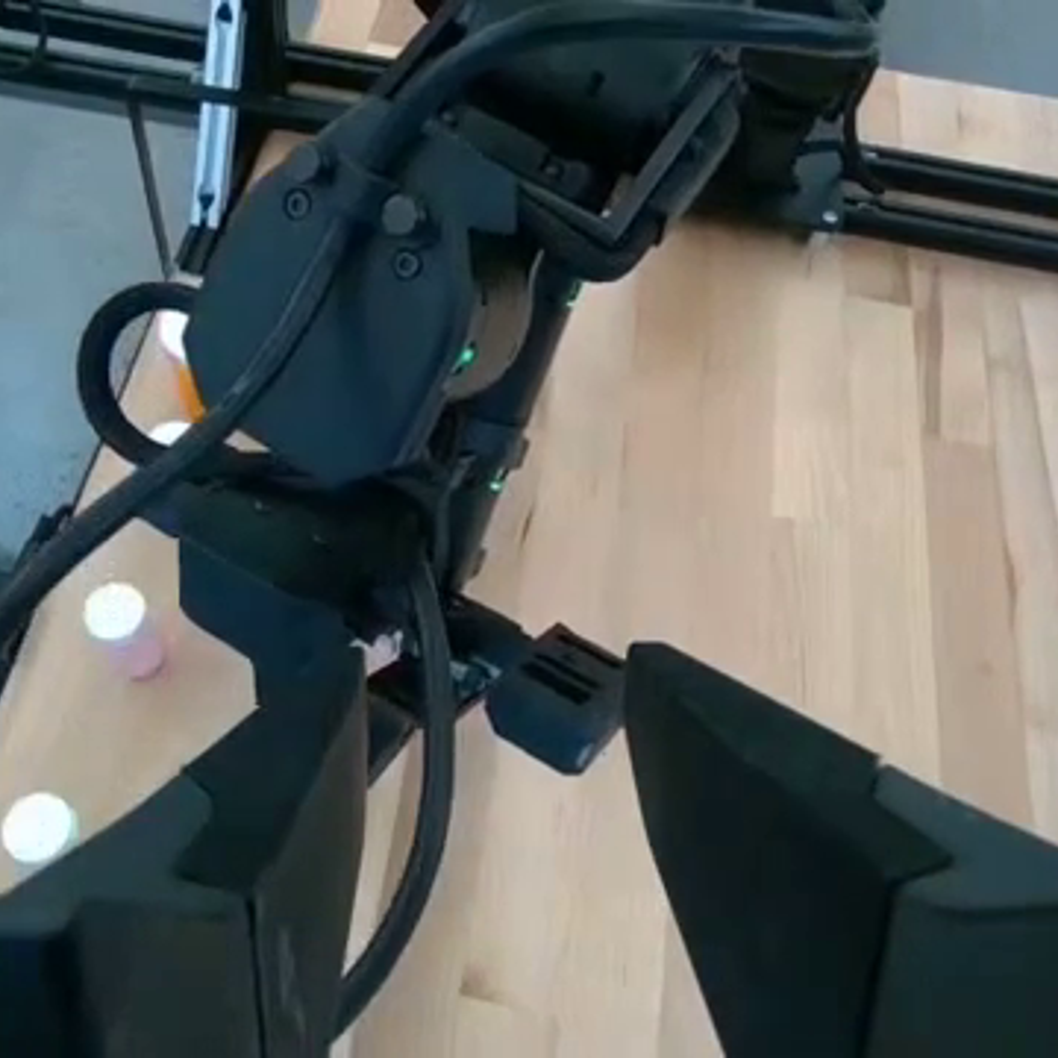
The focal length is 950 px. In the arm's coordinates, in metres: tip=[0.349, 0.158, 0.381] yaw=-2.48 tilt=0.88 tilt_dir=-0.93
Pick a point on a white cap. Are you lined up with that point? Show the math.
White cap: at (39, 824)
Spot straight below the gripper: (422, 973)
Error right in the picture ~ -0.153 m
Error up in the picture ~ 0.043 m
Picture right, in the arm's axes = (cos(yaw), sin(yaw)) = (cos(-2.48), sin(-2.48)) = (-0.789, -0.614)
Picture up, in the arm's axes = (-sin(yaw), cos(yaw)) = (0.614, -0.789)
Move = error right * picture right + error up * picture up = -0.153 * (-0.789, -0.614) + 0.043 * (0.614, -0.789) = (0.147, 0.060) m
New position = tip + move = (0.349, 0.158) + (0.147, 0.060) = (0.496, 0.218) m
Distance to move = sqrt(0.147**2 + 0.060**2) = 0.159 m
Lined up (within 0.02 m)? 0.159 >= 0.02, so no
